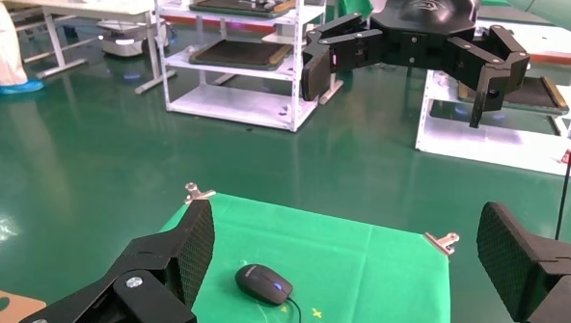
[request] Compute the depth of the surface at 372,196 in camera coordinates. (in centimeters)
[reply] Approximately 206.4 cm.
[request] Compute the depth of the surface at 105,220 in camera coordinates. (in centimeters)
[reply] Approximately 192.1 cm.
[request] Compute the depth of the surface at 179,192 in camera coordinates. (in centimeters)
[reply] Approximately 210.2 cm.
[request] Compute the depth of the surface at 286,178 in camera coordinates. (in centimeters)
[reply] Approximately 220.3 cm.
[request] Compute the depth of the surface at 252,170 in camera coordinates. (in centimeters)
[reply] Approximately 227.9 cm.
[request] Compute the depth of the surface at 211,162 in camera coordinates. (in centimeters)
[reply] Approximately 234.3 cm.
